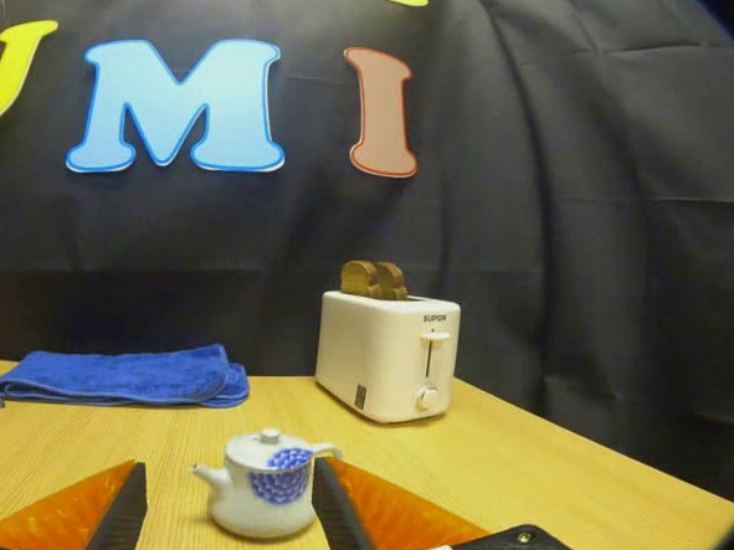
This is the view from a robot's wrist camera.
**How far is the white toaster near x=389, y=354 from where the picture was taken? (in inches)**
17.9 in

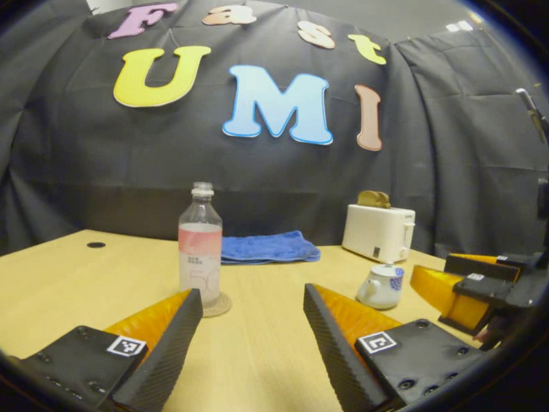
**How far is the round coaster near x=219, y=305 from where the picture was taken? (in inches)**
11.8 in

